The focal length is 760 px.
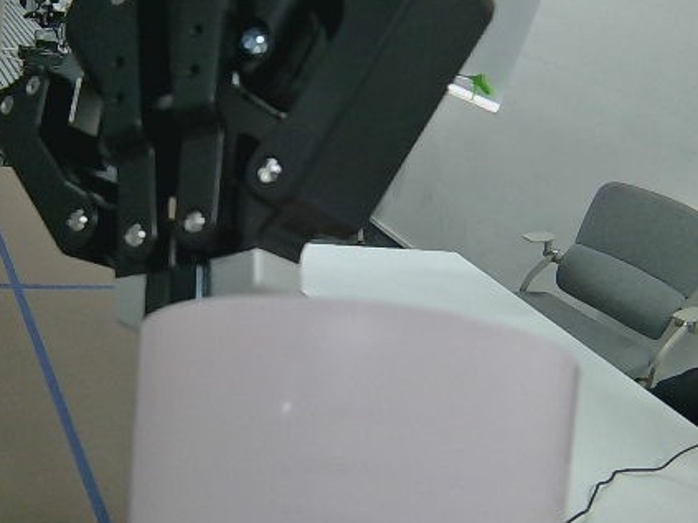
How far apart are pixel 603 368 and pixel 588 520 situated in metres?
0.504

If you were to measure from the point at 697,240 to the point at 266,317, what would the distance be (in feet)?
8.656

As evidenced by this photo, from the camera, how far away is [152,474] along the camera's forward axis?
14.7 cm

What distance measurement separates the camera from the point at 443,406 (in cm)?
13.3

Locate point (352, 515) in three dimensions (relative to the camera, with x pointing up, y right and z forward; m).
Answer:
(-0.043, 0.000, 0.131)

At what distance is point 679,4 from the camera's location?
8.887 feet

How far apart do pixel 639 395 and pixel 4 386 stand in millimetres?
1097

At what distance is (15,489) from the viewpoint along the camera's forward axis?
0.596 m

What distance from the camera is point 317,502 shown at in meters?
0.131

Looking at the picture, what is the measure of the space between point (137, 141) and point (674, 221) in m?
2.628

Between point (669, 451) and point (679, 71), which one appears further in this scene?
point (679, 71)

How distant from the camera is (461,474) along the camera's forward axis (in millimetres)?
135

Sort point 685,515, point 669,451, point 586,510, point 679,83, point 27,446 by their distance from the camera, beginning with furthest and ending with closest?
point 679,83
point 669,451
point 685,515
point 586,510
point 27,446

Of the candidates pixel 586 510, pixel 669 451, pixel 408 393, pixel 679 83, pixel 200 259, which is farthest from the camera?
pixel 679 83

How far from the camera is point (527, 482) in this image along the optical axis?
0.468 ft

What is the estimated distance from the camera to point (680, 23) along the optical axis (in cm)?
270.3

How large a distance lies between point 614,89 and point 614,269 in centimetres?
73.0

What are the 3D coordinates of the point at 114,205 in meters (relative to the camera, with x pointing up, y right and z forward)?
(0.016, -0.065, 0.207)

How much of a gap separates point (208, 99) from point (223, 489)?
0.089 metres

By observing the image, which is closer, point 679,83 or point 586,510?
point 586,510

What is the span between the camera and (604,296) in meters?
2.595

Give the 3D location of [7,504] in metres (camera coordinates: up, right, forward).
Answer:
(-0.189, -0.266, 0.579)

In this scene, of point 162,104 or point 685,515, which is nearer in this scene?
point 162,104
